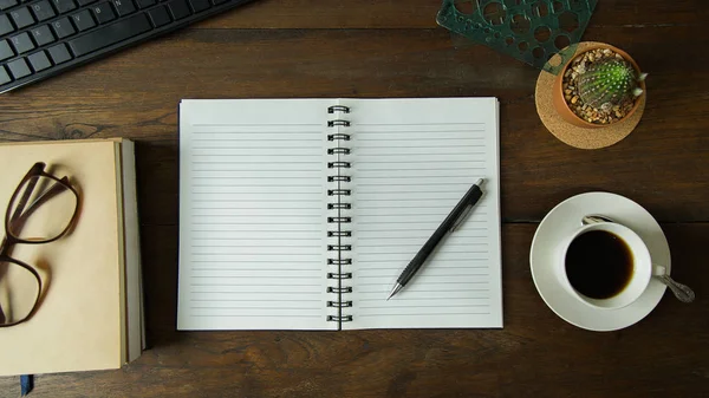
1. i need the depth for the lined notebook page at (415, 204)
659 mm.
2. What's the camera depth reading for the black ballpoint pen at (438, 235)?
649 mm.
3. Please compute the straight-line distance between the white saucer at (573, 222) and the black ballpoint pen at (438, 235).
121 mm.
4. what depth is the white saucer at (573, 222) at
636 mm.
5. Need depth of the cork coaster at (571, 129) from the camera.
658 mm.
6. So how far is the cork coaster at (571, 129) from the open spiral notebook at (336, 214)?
232 mm.
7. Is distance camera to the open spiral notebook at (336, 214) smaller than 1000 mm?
Yes.
